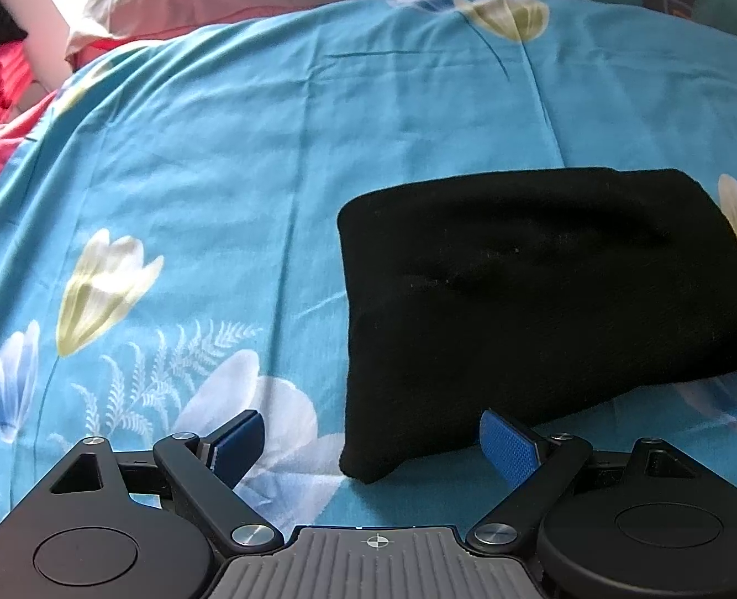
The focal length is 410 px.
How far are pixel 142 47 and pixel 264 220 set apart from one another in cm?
45.2

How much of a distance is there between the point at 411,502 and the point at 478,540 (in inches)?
6.49

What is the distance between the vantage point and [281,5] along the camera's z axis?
2.387ft

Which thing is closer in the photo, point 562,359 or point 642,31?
point 562,359

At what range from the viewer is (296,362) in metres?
0.259

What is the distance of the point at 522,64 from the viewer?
1.140 ft

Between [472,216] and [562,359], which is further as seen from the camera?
[472,216]

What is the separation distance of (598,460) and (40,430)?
38.6cm

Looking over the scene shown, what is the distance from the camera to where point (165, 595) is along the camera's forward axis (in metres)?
0.043

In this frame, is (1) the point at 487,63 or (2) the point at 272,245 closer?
(2) the point at 272,245

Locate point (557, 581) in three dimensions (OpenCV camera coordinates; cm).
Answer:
(3.0, 4.4, 4.9)

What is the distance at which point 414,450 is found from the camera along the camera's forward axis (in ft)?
0.631

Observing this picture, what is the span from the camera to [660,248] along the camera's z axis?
0.671 ft

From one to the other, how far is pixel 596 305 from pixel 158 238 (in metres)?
0.337

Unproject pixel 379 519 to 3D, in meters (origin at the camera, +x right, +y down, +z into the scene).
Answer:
(0.006, 0.122, 0.208)

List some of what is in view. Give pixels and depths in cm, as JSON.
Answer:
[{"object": "pants", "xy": [541, 299], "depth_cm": 20.7}]

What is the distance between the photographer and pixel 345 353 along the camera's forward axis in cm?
25.7

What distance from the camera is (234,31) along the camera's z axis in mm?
434
